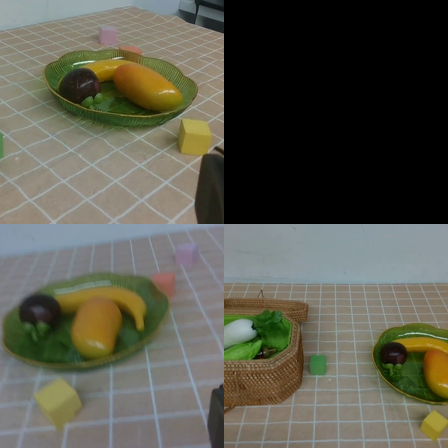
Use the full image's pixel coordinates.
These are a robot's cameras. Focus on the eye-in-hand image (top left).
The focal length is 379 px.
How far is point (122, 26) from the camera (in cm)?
109.0
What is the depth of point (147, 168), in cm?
49.0
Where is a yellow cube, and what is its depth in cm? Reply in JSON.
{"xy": [193, 136], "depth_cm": 51.4}
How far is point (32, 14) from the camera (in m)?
0.976
